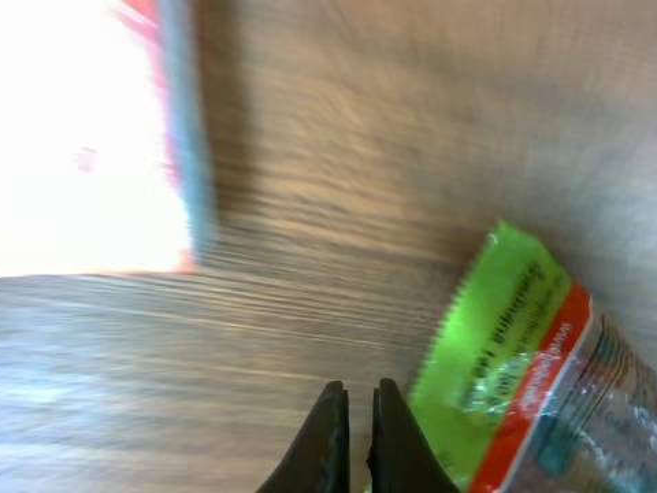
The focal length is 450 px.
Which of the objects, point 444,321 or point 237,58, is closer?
point 237,58

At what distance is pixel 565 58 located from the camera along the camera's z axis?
0.12m

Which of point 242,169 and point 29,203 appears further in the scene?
point 242,169

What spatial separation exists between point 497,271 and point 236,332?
0.08 m

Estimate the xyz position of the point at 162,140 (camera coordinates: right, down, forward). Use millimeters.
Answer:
(-33, -21, 92)

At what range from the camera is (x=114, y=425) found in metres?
0.14

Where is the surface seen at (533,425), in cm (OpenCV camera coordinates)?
(6.7, 5.9, 14.0)

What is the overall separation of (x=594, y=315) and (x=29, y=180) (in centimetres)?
15.6

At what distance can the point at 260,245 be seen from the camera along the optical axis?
12.8cm

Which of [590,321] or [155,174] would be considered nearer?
[155,174]

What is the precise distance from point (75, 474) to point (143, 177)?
10.8 cm

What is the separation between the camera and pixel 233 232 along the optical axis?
0.13 m

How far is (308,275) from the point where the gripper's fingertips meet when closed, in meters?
0.05

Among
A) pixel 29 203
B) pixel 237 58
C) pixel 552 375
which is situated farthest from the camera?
pixel 552 375

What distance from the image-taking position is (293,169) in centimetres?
12.3

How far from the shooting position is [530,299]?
132 mm

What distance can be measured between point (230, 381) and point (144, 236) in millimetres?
63

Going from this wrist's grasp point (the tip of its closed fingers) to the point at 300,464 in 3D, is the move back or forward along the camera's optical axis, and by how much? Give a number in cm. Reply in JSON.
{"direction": "back", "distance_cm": 3.3}

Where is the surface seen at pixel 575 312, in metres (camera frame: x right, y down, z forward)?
(0.079, 0.021, 0.136)

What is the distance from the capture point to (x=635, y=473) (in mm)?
154

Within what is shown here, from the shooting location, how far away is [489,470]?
0.14m

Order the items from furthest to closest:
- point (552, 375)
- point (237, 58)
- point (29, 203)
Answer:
point (552, 375), point (237, 58), point (29, 203)

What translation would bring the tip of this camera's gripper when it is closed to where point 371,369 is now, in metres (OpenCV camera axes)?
(0.007, 0.005, 0.047)

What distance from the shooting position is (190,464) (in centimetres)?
14.6

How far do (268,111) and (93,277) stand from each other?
66mm

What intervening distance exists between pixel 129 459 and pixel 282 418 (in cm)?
4.9

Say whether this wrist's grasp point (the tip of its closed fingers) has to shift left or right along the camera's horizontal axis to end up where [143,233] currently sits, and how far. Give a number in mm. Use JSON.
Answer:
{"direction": "left", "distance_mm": 44}
